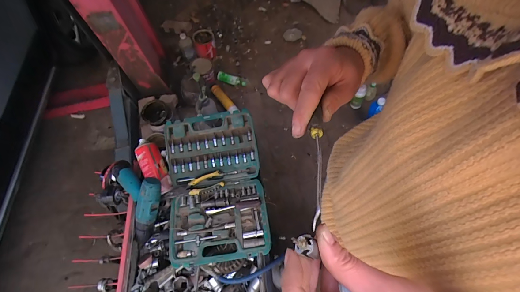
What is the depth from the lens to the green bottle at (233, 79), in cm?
178.3
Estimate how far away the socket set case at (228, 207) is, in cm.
66.8
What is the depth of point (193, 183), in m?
0.674
